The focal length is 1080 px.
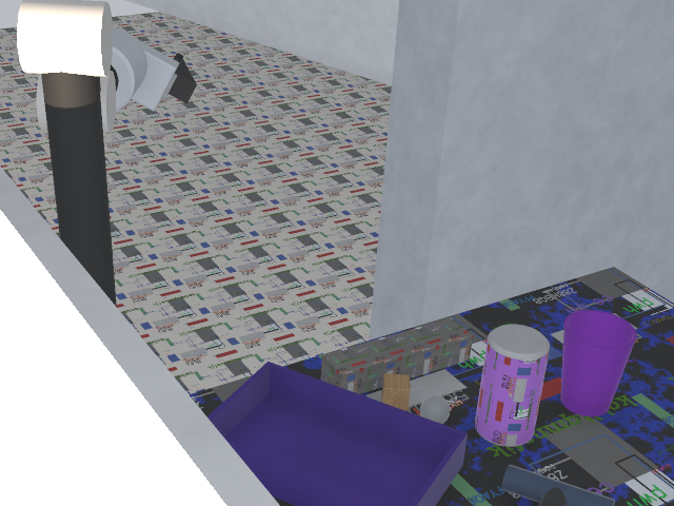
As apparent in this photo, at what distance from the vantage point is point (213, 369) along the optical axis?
2812 millimetres

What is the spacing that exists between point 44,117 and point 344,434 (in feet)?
1.554

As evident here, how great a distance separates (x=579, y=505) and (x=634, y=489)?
0.090m

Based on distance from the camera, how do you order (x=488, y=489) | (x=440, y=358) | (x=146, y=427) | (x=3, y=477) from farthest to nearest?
(x=440, y=358)
(x=488, y=489)
(x=3, y=477)
(x=146, y=427)

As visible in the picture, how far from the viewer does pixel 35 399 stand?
0.715 meters

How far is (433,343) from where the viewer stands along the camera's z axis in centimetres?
128.8

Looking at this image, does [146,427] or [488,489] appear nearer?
[146,427]

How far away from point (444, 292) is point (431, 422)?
1.095 metres

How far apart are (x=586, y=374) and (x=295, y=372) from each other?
0.325 metres

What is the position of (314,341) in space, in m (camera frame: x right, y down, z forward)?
(-0.062, 0.241, 2.959)

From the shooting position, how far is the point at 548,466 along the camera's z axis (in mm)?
1158

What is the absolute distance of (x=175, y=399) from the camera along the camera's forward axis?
0.524 metres

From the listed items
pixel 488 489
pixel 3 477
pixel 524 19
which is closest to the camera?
pixel 3 477

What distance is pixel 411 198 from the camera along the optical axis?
2.168m

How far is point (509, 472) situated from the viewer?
1106 mm

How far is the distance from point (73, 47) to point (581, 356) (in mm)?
674

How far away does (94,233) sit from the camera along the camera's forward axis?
90.5 cm

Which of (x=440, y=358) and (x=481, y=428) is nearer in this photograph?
(x=481, y=428)

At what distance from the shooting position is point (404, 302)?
7.441 feet

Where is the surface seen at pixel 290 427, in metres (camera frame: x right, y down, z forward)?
(-0.051, 0.191, 1.185)

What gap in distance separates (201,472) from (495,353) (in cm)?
69.7

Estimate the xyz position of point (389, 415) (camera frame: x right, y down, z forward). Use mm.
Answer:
(56, 175, 1164)

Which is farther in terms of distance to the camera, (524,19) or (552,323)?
(524,19)
